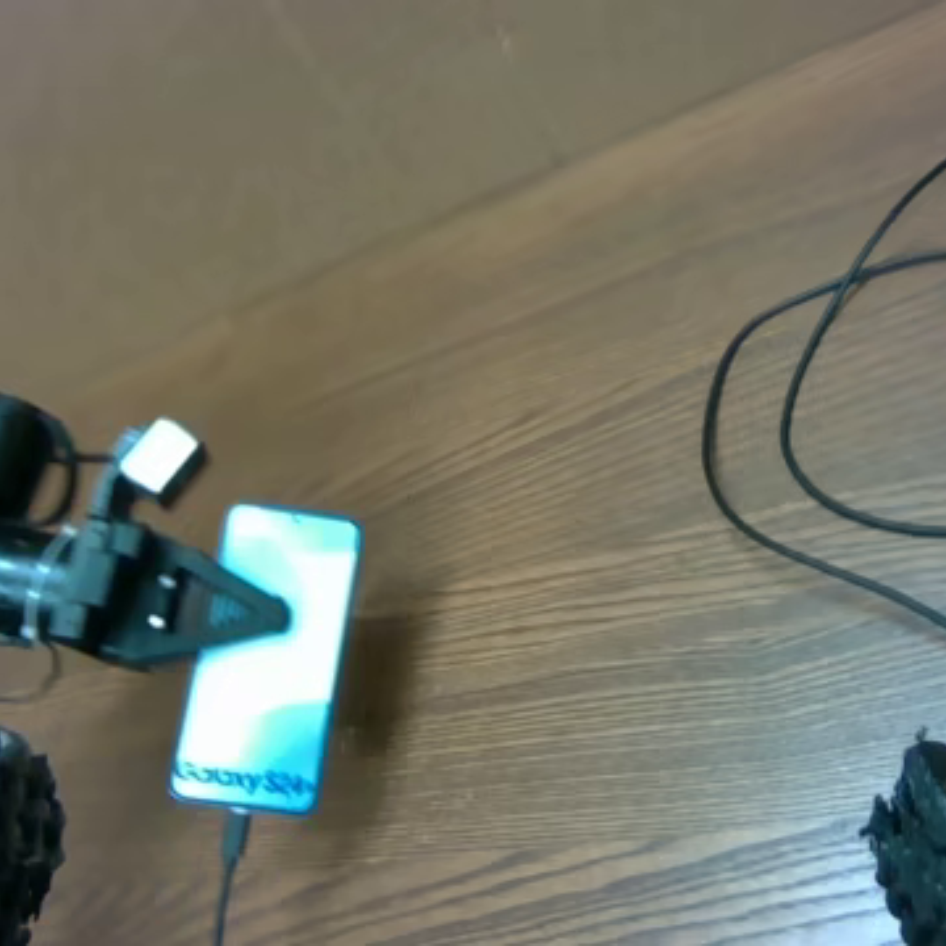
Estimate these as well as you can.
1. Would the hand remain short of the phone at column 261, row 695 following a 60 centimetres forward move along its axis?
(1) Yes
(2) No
2
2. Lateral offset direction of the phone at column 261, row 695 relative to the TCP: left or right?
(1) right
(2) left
2
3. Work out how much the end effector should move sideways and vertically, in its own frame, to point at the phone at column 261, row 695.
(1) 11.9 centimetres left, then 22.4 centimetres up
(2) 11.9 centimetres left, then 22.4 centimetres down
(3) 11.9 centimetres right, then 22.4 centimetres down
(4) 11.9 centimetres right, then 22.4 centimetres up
2
